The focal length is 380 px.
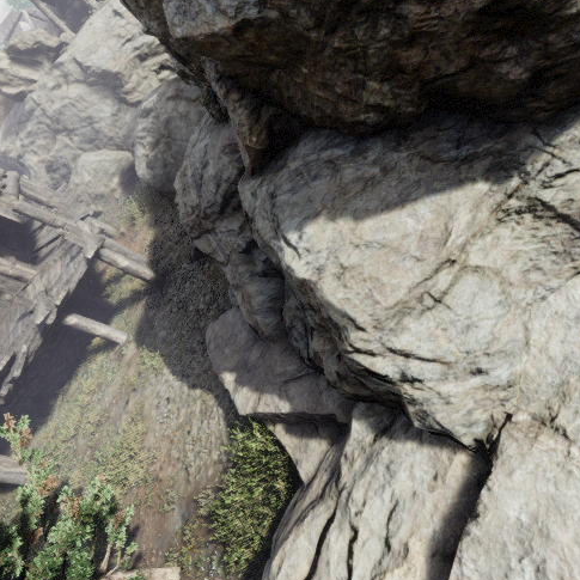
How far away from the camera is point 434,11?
2.77m

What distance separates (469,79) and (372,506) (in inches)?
176

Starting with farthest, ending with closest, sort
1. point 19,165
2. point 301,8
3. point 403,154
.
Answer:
point 19,165 → point 403,154 → point 301,8

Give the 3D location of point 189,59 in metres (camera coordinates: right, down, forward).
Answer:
(-1.38, -3.22, 5.24)

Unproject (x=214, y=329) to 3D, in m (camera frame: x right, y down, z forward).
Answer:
(-1.68, 0.87, 9.10)

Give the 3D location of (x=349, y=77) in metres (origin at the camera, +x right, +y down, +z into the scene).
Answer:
(0.63, -2.22, 3.78)

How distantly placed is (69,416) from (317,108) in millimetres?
13183

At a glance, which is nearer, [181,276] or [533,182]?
[533,182]

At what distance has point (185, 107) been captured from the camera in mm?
12862

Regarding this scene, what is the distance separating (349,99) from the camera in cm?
403

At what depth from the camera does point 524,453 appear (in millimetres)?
3338

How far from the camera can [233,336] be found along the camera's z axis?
8.46m

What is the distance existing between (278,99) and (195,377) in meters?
7.15

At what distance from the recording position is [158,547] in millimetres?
8336

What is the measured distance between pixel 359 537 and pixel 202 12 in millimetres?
5776

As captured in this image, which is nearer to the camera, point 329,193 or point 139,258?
point 329,193

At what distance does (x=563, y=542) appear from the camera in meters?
2.95

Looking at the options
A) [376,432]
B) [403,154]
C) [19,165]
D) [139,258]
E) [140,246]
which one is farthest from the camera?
[19,165]

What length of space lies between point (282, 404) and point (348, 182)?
3.74m

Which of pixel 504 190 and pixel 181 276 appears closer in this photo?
pixel 504 190

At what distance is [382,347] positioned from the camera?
13.2 feet

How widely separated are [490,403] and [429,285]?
130 centimetres

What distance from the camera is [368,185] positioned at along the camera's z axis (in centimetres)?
423
